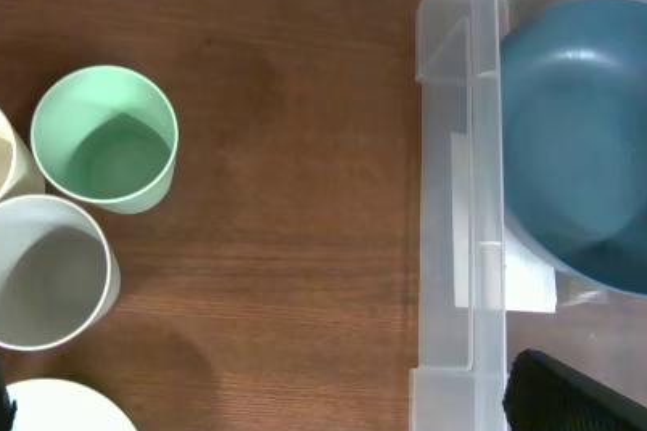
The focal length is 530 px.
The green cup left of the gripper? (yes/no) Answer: Yes.
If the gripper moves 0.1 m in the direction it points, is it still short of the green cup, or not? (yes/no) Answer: Yes.
